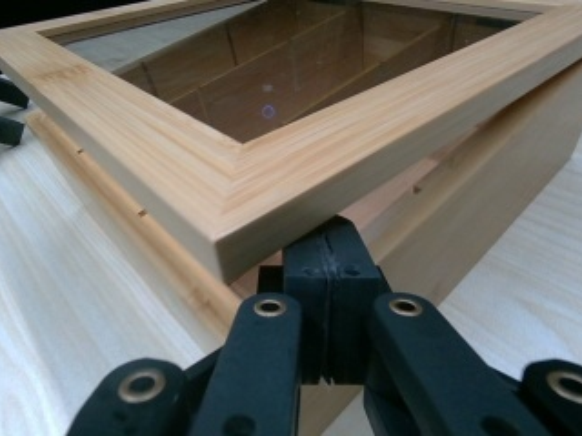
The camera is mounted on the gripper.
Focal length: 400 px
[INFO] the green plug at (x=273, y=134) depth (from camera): Not in the image.
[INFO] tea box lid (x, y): (x=259, y=182)
